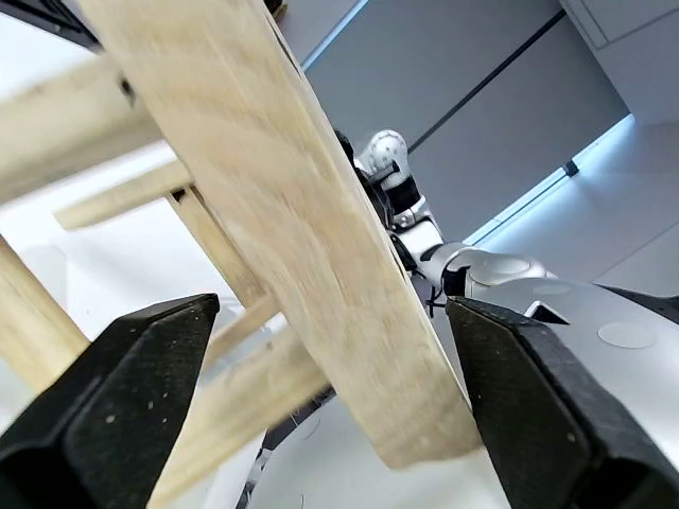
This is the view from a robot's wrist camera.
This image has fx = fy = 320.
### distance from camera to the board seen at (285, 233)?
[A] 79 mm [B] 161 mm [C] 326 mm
[A] 79 mm

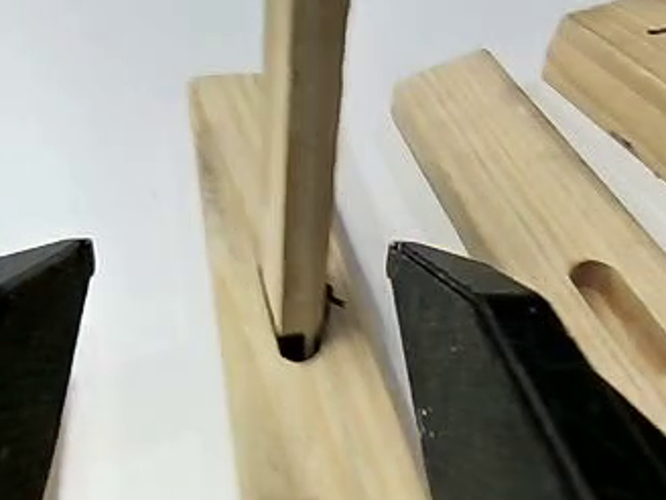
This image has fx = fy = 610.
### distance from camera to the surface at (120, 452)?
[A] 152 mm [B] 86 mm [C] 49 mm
[A] 152 mm

